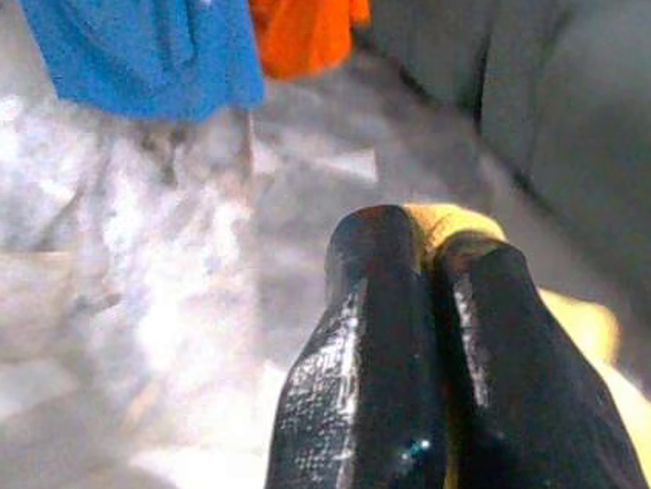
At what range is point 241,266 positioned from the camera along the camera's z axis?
3.256 ft

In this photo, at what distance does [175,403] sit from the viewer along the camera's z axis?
2.795 ft

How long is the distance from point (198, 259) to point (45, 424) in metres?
0.30

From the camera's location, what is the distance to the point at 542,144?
969 millimetres

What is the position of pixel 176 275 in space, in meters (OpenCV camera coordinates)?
(-0.224, 0.045, 0.971)

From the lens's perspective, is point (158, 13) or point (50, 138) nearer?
point (158, 13)

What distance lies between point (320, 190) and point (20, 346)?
512 mm

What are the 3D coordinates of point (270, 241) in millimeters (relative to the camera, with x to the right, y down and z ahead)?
(-88, -6, 1028)

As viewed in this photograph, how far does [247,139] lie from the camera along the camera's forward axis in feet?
3.88

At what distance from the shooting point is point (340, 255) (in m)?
0.09

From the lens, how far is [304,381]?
66mm

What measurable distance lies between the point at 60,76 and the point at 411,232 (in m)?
1.00

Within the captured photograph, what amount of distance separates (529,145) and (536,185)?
72mm

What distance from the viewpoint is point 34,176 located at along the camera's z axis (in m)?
1.07

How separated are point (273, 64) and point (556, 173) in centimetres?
49.3

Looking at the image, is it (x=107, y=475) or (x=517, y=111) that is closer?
(x=107, y=475)

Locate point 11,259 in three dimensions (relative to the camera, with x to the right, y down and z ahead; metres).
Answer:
(-0.463, 0.021, 0.964)

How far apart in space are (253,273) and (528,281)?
92.0cm

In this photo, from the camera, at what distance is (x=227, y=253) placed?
3.301ft

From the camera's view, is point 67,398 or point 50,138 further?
point 50,138

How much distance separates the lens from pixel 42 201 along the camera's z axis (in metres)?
1.04
